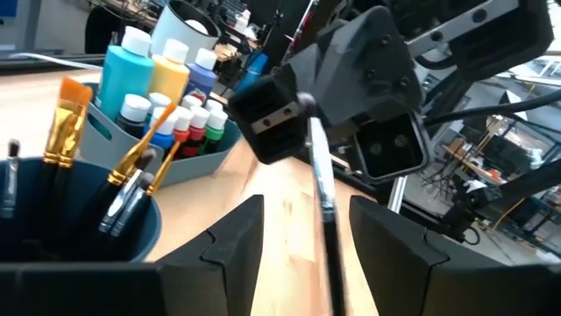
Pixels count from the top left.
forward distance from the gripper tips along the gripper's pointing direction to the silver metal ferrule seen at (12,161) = 38 mm
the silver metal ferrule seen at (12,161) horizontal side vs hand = left
